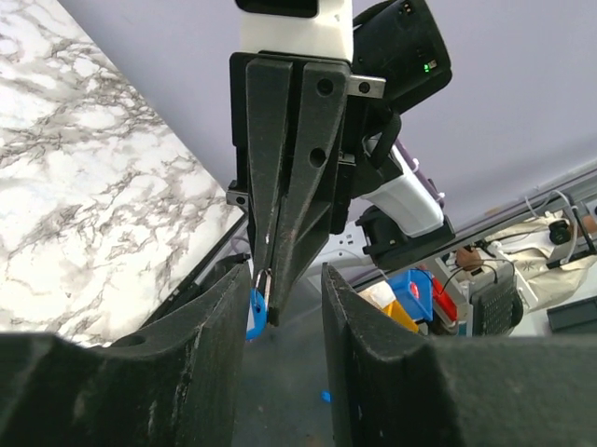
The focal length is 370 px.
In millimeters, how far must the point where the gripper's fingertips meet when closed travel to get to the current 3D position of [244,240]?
692

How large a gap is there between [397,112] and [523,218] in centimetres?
53.9

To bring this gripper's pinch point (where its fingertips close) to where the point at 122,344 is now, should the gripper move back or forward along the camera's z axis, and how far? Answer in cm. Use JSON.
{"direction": "back", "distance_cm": 7.7}

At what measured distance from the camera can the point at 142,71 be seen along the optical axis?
0.808 meters

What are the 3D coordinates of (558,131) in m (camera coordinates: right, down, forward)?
(0.458, -0.172, 0.643)

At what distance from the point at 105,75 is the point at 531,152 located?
855mm

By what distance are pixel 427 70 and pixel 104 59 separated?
30.45 inches

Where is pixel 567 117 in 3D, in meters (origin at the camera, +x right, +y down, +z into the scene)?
(0.464, -0.192, 0.628)

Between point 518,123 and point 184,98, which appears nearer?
point 518,123

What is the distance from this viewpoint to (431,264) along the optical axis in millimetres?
857

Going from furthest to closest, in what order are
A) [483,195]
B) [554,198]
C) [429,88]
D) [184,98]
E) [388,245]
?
[184,98]
[483,195]
[554,198]
[388,245]
[429,88]

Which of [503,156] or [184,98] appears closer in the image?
[503,156]

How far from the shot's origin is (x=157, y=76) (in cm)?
80.6

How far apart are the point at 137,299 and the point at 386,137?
49.1 centimetres

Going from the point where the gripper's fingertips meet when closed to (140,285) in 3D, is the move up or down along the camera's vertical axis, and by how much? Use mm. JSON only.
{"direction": "down", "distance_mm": 78}

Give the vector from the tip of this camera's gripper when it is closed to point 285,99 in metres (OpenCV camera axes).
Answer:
(-0.001, -0.080, 0.024)

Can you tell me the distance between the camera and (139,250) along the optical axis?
63.6 cm

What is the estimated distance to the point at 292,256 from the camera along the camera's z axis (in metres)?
0.175

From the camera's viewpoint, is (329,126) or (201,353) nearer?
(201,353)

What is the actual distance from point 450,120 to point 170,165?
0.570m

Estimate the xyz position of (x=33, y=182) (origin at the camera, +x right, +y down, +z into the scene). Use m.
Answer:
(-0.411, -0.071, 0.555)

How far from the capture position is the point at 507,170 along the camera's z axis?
701 millimetres

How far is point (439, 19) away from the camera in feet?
1.987

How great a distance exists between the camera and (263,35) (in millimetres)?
185

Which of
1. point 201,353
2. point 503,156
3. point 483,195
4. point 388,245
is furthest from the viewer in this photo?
point 483,195

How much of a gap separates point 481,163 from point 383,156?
500 mm

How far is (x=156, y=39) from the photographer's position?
765 mm
